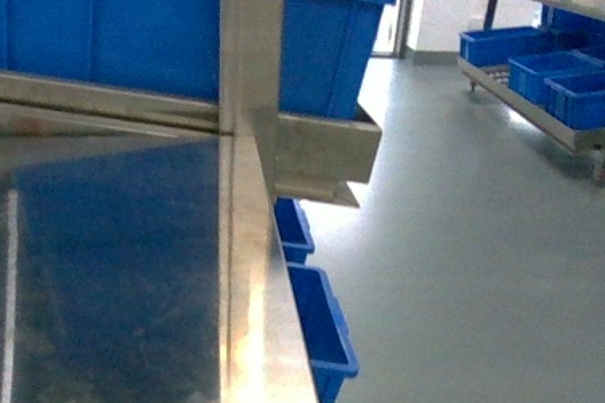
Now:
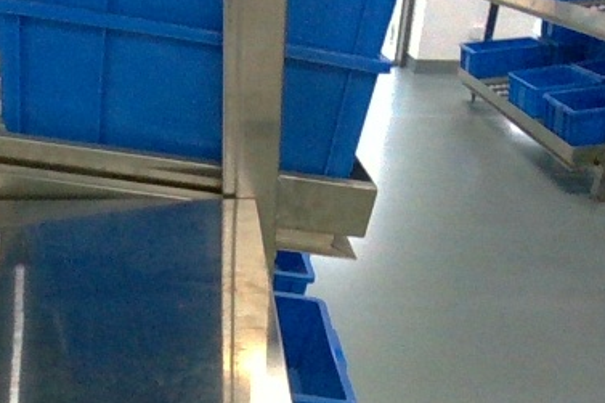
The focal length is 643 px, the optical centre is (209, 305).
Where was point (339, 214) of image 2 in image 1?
[342, 158]
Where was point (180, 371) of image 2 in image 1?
[173, 281]
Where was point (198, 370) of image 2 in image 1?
[192, 279]
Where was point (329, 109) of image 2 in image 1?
[332, 46]
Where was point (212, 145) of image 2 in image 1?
[208, 82]
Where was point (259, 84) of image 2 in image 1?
[258, 8]
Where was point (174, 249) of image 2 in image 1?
[168, 179]
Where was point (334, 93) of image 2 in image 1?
[337, 28]
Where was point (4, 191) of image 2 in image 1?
out of view
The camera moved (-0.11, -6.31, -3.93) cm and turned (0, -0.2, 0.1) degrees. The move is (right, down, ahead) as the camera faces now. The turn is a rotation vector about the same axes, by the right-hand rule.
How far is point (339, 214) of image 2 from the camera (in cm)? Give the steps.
In image 1: (342, 158)
Lens distortion: small
Without the rotation = (342, 158) rotated by (0, 0.2, -0.1) degrees = (344, 158)
Parallax in y = 158 - 214 = -56 px
Pixels from centre = 158 - 305 = -147 px
Depth = (focal length × move down - pixels from centre × move ahead) / parallax = (643 × (-6.31) - (-147) × (-3.93)) / (-56) = (-4057.33 - 577.71) / (-56) = -4635.04 / (-56) = 82.8 cm
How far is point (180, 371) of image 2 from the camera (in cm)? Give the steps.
In image 1: (173, 281)
Lens distortion: small
Without the rotation = (173, 281) rotated by (0, 0.2, -0.1) degrees = (175, 281)
Parallax in y = 281 - 371 = -90 px
Pixels from centre = 281 - 305 = -24 px
Depth = (focal length × move down - pixels from centre × move ahead) / parallax = (643 × (-6.31) - (-24) × (-3.93)) / (-90) = (-4057.33 - 94.32) / (-90) = -4151.65 / (-90) = 46.1 cm
